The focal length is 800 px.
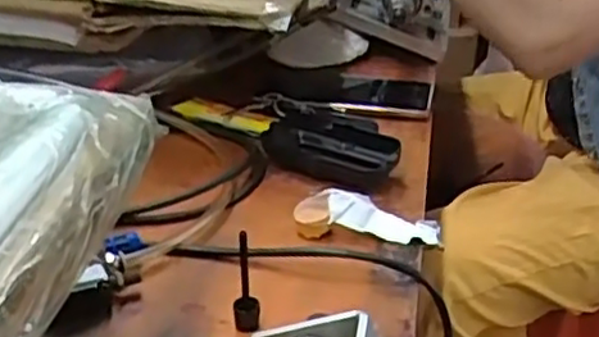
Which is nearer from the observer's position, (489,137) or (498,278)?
(498,278)

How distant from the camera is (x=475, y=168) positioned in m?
1.15

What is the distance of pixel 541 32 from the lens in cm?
69.9

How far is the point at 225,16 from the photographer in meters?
0.63

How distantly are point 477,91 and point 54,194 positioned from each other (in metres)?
0.98

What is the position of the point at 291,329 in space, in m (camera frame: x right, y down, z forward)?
(-0.003, 0.071, 0.352)

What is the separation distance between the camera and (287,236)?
55.4 cm

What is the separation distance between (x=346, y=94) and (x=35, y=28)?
1.121 feet

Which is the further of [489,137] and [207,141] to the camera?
[489,137]

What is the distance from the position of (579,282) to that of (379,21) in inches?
13.84

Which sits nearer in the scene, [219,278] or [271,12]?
[219,278]

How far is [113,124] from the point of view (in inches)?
14.93

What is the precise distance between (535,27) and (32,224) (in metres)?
0.51

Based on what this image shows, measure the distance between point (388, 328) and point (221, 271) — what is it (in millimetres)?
120

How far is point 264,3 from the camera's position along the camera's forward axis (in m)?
0.64

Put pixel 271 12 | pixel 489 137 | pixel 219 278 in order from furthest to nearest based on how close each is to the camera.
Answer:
1. pixel 489 137
2. pixel 271 12
3. pixel 219 278

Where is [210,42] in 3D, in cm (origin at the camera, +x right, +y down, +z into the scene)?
(-8.4, -12.0, 78.0)

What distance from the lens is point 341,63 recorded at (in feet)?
2.85

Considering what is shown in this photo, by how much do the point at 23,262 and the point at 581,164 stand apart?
72.6 centimetres

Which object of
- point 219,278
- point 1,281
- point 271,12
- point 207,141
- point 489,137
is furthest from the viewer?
point 489,137

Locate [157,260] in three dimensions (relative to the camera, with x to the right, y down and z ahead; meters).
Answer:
(-0.092, 0.060, 0.532)

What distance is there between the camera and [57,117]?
36.1cm

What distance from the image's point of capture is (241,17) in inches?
24.71
